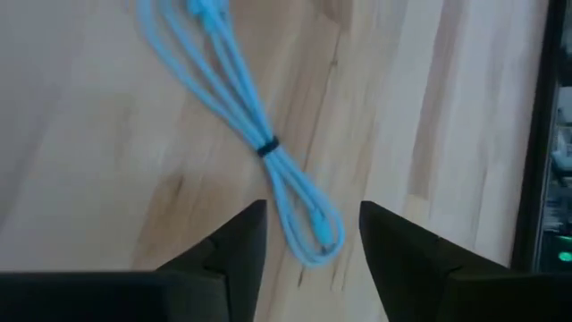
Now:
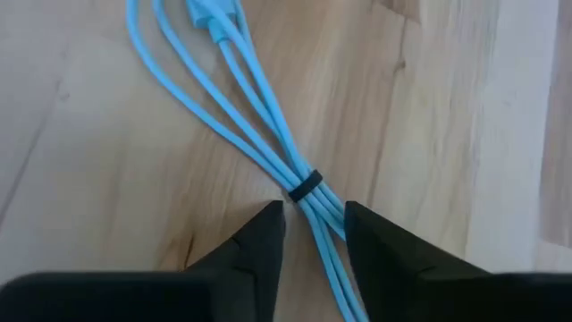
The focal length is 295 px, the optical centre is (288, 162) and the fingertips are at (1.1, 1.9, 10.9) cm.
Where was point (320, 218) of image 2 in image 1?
[279, 174]
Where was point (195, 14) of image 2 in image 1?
[194, 10]
